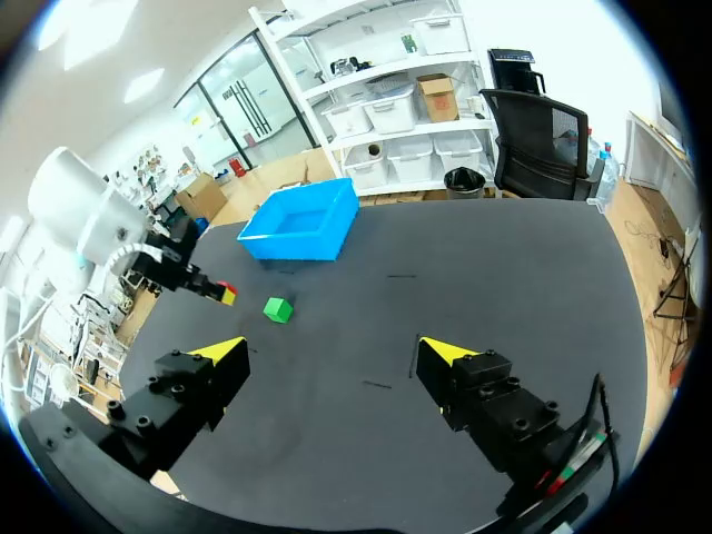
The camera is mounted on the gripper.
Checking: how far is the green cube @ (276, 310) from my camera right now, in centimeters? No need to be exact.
35 centimeters
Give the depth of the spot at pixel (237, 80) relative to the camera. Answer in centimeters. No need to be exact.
272 centimeters
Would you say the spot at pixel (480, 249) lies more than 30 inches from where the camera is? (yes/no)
no
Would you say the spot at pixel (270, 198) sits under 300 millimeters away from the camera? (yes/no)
no
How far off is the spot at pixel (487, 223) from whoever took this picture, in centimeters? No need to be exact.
34 centimeters
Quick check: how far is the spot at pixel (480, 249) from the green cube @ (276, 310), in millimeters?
324 millimeters
